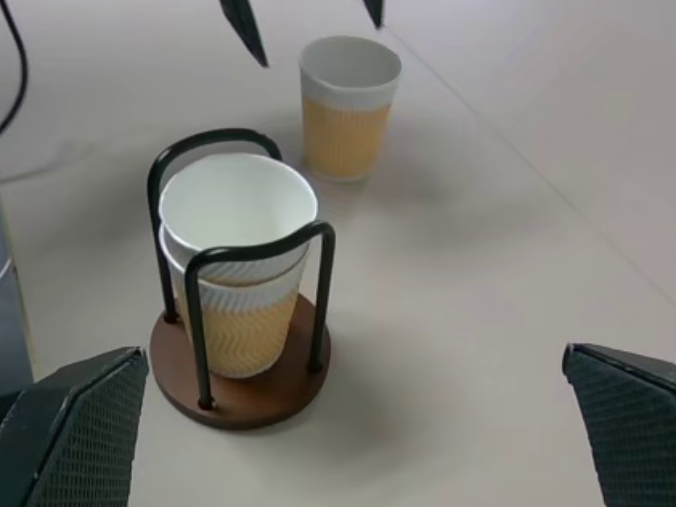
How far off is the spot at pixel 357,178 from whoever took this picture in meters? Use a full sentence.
From where the picture was taken, the spot at pixel 357,178 is about 0.479 meters away.

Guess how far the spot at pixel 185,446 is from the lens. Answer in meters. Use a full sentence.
Seen from the camera, the spot at pixel 185,446 lies at a depth of 0.313 meters.

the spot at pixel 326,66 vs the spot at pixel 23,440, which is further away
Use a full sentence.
In terms of distance to the camera, between the spot at pixel 326,66 and the spot at pixel 23,440 the larger belongs to the spot at pixel 326,66.

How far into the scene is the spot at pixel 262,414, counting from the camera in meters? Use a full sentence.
Seen from the camera, the spot at pixel 262,414 lies at a depth of 0.321 meters.

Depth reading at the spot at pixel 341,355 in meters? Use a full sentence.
The distance from the camera to the spot at pixel 341,355 is 0.365 meters.

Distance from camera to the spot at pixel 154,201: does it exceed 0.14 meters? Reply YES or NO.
YES.

